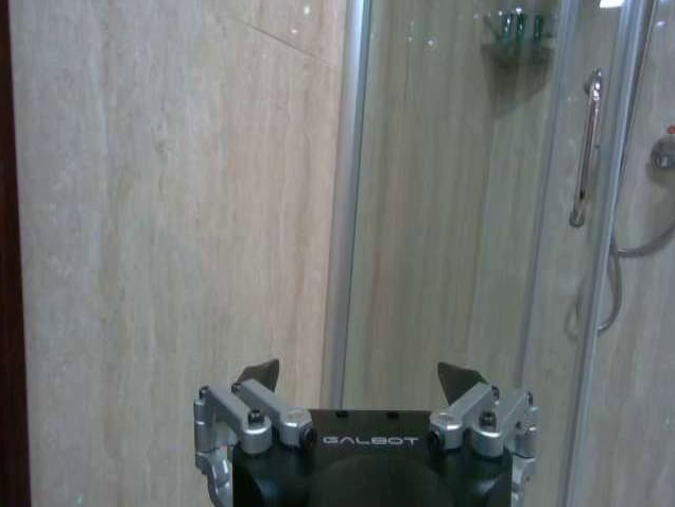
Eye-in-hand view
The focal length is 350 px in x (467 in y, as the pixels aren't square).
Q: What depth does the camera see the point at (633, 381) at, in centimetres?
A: 100.0 centimetres
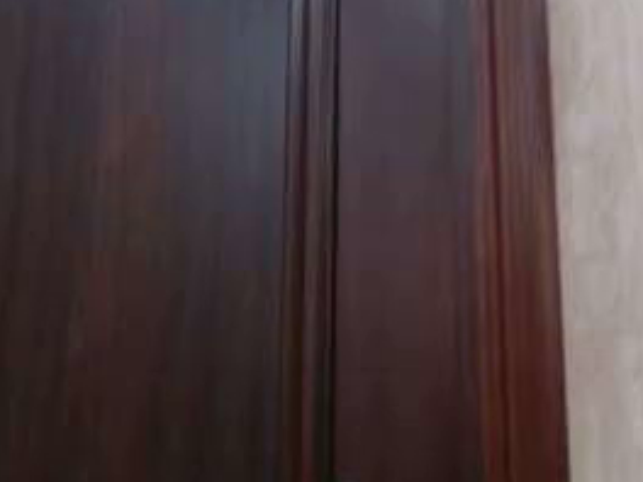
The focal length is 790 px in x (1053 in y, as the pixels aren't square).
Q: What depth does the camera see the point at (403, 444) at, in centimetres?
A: 62.3 centimetres
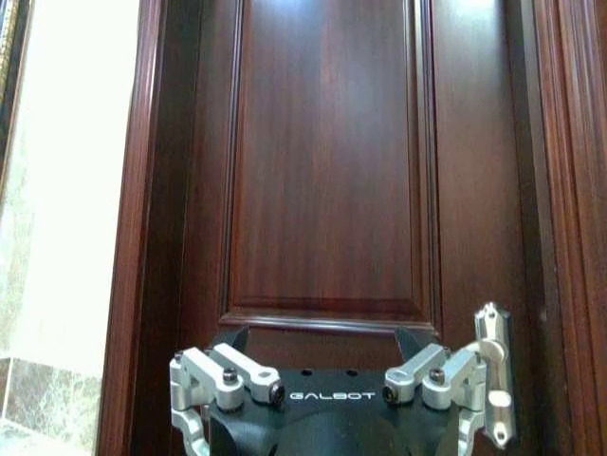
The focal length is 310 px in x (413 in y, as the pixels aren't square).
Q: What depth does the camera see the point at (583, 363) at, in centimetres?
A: 31.3 centimetres
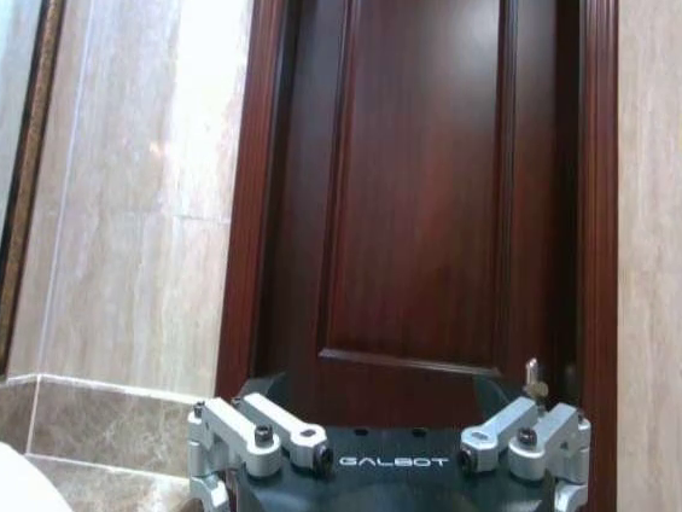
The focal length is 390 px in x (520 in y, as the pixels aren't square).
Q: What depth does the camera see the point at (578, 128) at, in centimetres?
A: 85.0 centimetres
